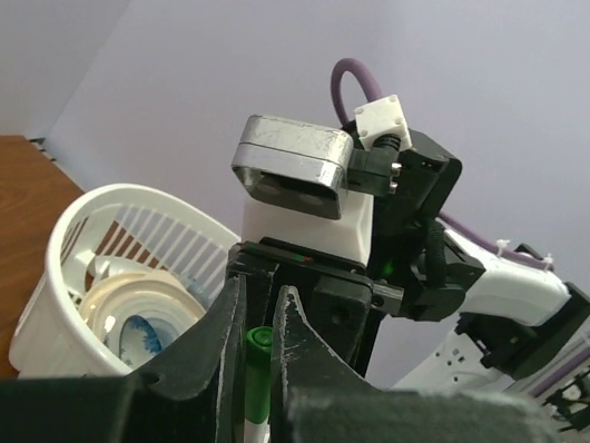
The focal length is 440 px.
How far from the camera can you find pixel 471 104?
2.372 ft

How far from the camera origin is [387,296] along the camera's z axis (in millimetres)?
202

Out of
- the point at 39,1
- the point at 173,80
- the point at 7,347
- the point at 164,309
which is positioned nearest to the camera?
the point at 7,347

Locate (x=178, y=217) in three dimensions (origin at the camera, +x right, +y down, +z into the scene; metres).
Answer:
(-0.194, -0.007, 0.721)

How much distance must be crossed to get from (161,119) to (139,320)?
47.6 cm

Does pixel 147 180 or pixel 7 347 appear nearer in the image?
pixel 7 347

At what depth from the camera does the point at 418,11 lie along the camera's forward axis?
2.342 ft

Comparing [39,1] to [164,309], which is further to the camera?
[39,1]

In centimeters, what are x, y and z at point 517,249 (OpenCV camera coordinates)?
(24.2, 3.1, 47.5)

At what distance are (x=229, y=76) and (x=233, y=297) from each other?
0.751 meters

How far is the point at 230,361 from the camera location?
0.094 m

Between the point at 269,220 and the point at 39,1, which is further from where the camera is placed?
the point at 39,1

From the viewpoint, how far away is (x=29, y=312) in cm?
44.2

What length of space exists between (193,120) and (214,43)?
14.8 cm

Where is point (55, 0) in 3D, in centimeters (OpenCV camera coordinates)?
(-38.9, -35.8, 68.8)

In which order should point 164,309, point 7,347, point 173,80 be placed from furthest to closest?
point 173,80, point 164,309, point 7,347

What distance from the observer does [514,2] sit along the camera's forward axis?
68.0 centimetres

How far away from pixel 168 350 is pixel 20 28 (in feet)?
2.588

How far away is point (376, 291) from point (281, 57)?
667 millimetres

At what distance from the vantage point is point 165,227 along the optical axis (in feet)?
2.549

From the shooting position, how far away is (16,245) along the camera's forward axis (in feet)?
1.929

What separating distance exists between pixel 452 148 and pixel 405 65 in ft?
0.532

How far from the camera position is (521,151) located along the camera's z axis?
0.719 m
